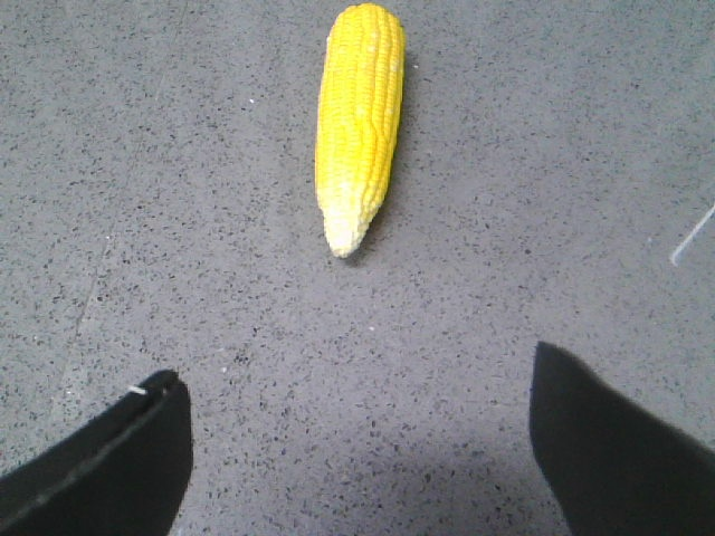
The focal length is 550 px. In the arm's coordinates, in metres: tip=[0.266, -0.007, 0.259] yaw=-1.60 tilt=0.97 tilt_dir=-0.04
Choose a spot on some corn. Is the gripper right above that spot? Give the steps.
Corn: at (361, 88)
Where the gripper would land: (362, 528)
Error right in the picture ≈ 0.001 m
Error up in the picture ≈ 0.223 m
Picture right, in the arm's axes = (cos(yaw), sin(yaw)) = (cos(-1.60), sin(-1.60)) = (-0.029, -1.000)
Picture up, in the arm's axes = (-sin(yaw), cos(yaw)) = (1.000, -0.029)
Move = error right · picture right + error up · picture up = 0.001 · (-0.029, -1.000) + 0.223 · (1.000, -0.029) = (0.223, -0.007) m
Target = tip + move = (0.266, -0.007) + (0.223, -0.007) = (0.489, -0.014) m
Distance to move = √(0.223² + (-0.007)²) = 0.223 m
Lined up (within 0.02 m)? 0.223 ≥ 0.02, so no
